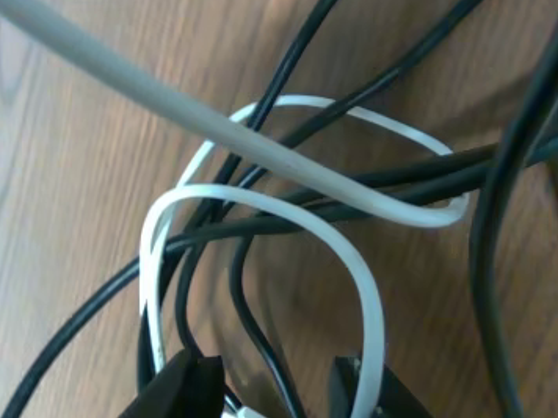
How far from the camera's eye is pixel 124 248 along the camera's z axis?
0.241 meters

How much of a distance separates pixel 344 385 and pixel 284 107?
4.34 inches

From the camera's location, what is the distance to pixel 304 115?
0.170 meters

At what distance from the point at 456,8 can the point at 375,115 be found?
1.42 inches

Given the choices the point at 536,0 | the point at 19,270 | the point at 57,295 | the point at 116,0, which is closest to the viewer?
the point at 536,0

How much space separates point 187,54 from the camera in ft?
0.695

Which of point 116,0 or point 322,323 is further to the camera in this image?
point 116,0

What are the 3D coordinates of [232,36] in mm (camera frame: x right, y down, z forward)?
(-18, -66, 194)

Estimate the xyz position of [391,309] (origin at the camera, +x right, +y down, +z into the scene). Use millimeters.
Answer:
(33, 30, 151)

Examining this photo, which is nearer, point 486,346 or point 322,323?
point 486,346

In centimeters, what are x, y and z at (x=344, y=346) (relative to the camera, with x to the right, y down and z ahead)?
(2.1, 4.4, 16.2)

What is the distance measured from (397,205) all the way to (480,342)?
0.195ft

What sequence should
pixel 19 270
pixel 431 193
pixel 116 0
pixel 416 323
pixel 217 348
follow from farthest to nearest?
pixel 19 270 > pixel 116 0 > pixel 217 348 > pixel 416 323 > pixel 431 193

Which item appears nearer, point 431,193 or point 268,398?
point 431,193

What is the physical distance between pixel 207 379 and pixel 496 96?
0.327ft

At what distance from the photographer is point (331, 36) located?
0.165 meters

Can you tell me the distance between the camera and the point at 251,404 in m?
0.188

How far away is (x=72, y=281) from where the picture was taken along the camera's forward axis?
10.80 inches

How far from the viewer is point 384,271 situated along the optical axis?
0.153m

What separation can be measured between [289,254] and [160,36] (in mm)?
117

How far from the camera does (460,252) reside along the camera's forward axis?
13.8 cm

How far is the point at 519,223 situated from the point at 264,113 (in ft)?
0.279

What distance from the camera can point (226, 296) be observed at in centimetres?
19.6
